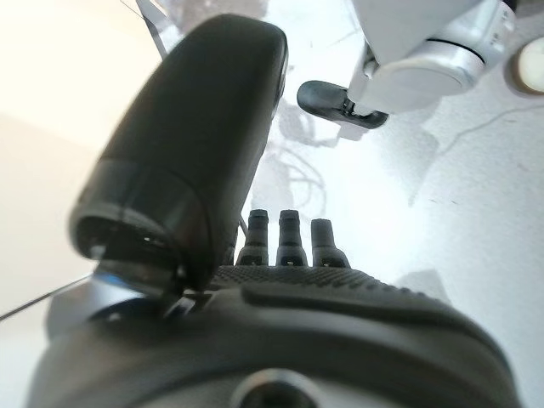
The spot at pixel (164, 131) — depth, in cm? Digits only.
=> 5.3
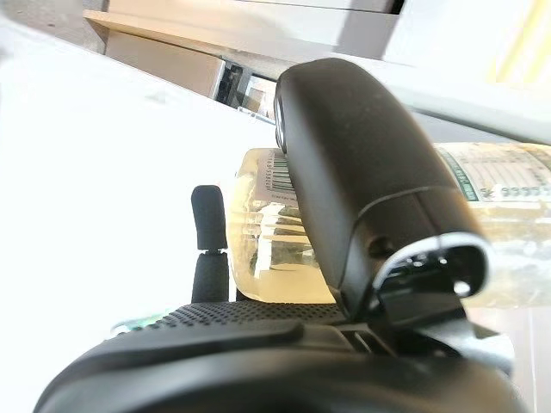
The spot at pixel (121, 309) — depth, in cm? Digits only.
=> 42.1
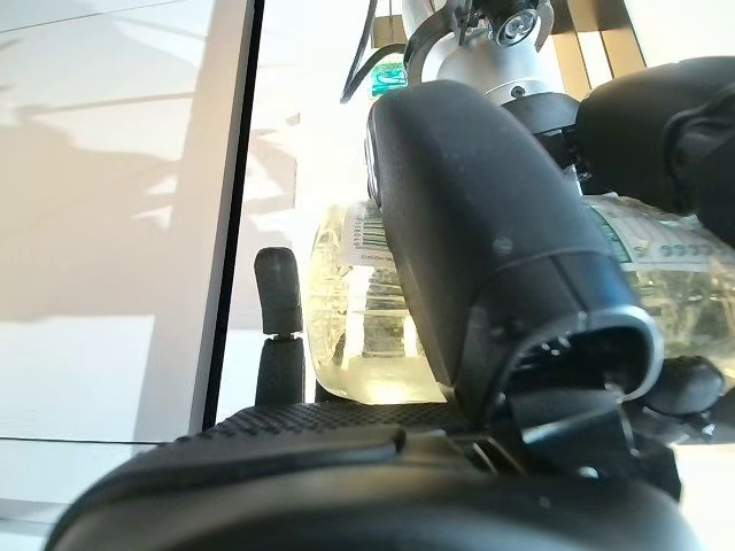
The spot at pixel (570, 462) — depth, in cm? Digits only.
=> 4.7
